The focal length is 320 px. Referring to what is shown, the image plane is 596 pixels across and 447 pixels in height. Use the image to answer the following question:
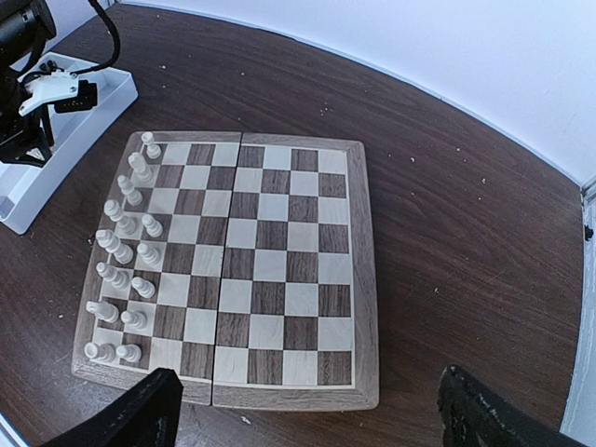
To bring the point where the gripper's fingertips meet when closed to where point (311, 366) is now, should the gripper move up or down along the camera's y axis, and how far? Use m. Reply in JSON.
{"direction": "down", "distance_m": 0.069}

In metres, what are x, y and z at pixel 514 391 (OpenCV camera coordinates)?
(0.241, 0.194, 0.266)

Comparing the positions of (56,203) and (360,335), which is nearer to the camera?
(360,335)

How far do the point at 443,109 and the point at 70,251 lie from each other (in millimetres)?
561

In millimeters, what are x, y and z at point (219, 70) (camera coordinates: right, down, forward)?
(-130, -235, 444)

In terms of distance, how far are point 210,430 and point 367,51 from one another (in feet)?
1.915

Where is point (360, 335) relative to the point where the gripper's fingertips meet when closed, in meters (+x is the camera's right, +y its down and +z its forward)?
(0.050, 0.048, 0.173)

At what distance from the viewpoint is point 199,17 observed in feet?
1.717

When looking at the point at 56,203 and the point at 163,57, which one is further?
the point at 163,57

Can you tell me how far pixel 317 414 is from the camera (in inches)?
9.89

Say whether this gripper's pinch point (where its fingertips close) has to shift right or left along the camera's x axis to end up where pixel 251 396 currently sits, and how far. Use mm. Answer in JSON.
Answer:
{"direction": "left", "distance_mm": 44}

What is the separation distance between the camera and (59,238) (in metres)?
0.298

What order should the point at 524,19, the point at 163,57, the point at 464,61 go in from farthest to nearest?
1. the point at 163,57
2. the point at 464,61
3. the point at 524,19

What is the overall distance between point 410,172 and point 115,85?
0.455 metres

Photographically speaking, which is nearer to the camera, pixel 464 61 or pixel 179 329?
pixel 179 329

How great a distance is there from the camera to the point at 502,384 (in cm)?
27.1

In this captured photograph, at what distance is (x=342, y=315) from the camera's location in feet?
0.895

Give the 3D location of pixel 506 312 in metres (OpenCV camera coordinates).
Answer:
(0.240, 0.108, 0.309)

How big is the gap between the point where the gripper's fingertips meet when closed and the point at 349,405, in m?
0.182

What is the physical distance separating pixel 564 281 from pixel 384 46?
1.535ft

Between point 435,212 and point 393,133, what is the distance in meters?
0.127

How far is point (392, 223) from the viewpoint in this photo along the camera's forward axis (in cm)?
34.8

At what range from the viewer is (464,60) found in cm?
41.6

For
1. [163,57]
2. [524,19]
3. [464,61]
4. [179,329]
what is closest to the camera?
[179,329]

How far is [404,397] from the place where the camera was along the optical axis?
263 millimetres

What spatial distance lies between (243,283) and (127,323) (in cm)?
11.1

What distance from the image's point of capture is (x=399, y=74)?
49.8 cm
